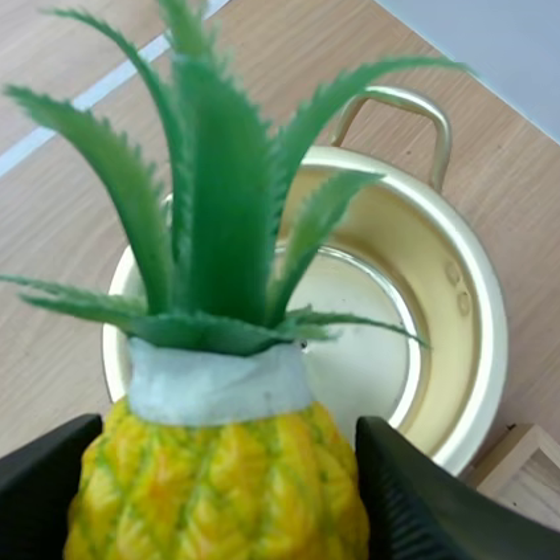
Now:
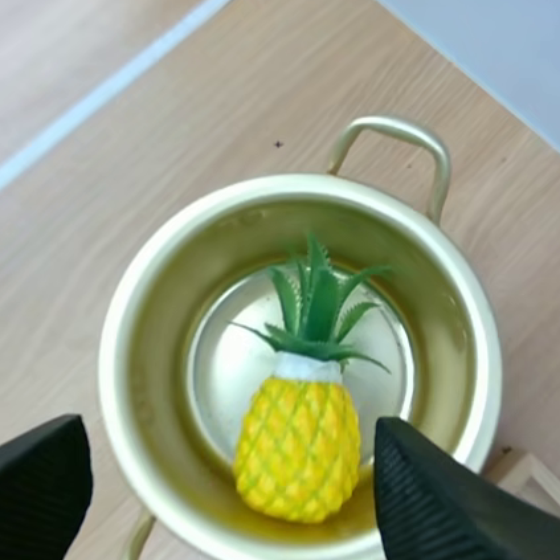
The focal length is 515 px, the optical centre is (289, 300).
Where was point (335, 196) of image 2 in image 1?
[338, 165]
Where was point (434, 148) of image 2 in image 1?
[436, 116]
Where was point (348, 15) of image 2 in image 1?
[346, 12]
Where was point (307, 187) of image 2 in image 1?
[311, 157]
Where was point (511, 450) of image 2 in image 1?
[516, 427]
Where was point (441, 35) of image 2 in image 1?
[436, 30]
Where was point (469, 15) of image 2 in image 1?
[462, 10]
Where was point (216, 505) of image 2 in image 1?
hidden
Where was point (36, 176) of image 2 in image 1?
[39, 163]
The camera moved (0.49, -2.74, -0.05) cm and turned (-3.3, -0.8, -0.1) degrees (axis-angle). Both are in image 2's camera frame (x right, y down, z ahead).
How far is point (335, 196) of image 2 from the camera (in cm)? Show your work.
In image 1: (338, 165)
Lens distortion: small
With the camera's turn undone = (338, 165) rotated by (3.3, 0.8, 0.1) degrees = (346, 133)
Disparity in y = 133 − 196 = -63 px
Pixels from centre = 133 − 300 = -167 px
Depth = (focal length × move down − pixels from centre × move ahead) / disparity = (515 × (-2.74) − (-167) × (-0.05)) / (-63) = (-1411.1 − 8.35) / (-63) = -1419.45 / (-63) = 22.5 cm
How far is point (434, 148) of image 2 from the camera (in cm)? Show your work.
In image 1: (436, 116)
Lens distortion: small
With the camera's turn undone = (436, 116) rotated by (3.3, 0.8, 0.1) degrees = (448, 81)
Disparity in y = 81 − 148 = -67 px
Pixels from centre = 81 − 300 = -219 px
Depth = (focal length × move down − pixels from centre × move ahead) / disparity = (515 × (-2.74) − (-219) × (-0.05)) / (-67) = (-1411.1 − 10.95) / (-67) = -1422.05 / (-67) = 21.2 cm
